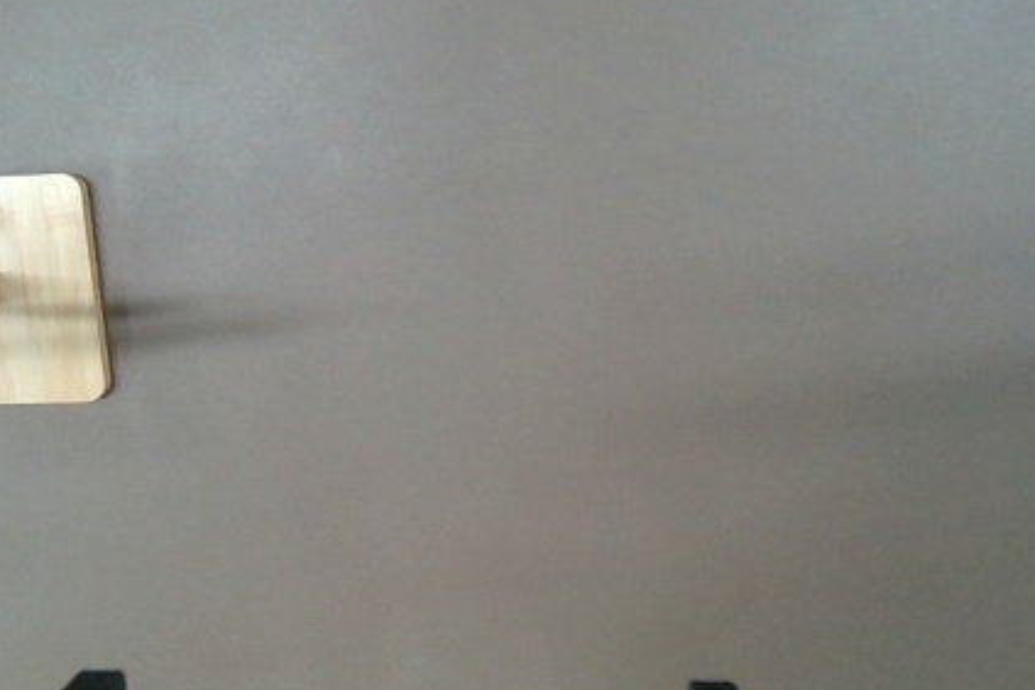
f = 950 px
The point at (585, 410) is 0 cm above the table.
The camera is 66 cm above the table.
